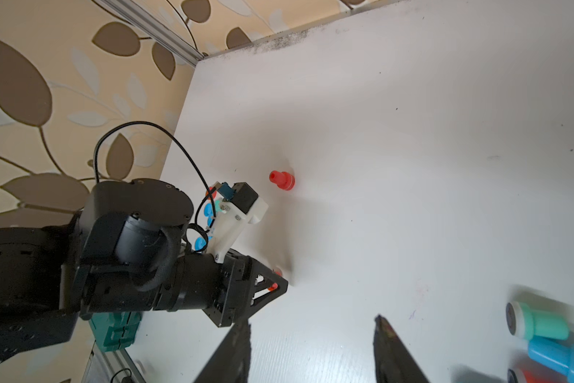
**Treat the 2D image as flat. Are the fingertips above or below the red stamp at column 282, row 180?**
below

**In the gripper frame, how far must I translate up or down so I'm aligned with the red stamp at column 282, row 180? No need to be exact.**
down by 0.06 meters

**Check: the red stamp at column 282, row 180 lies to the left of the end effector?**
yes

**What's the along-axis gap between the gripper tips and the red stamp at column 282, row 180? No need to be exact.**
0.28 meters

